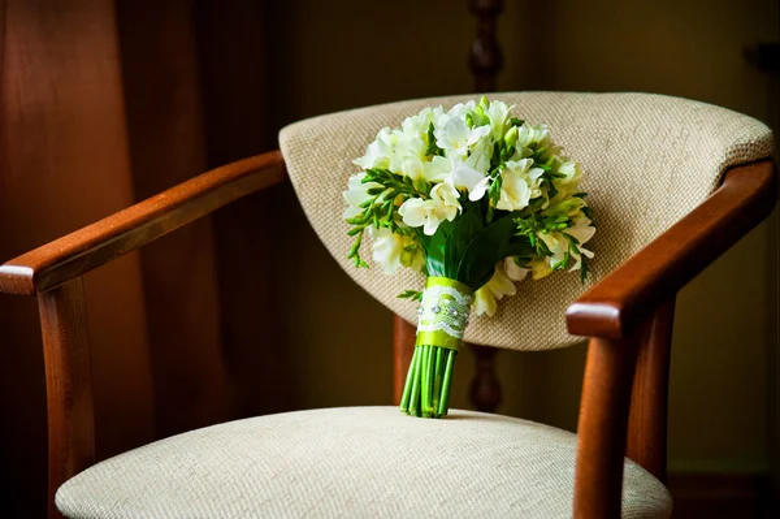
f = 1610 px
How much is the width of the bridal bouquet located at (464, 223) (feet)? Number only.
0.8
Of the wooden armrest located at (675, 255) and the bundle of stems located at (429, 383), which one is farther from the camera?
bundle of stems
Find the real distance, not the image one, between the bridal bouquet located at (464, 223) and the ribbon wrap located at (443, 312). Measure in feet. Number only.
0.3
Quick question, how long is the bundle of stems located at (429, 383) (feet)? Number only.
0.2
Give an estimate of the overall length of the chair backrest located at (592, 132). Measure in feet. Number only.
1.6
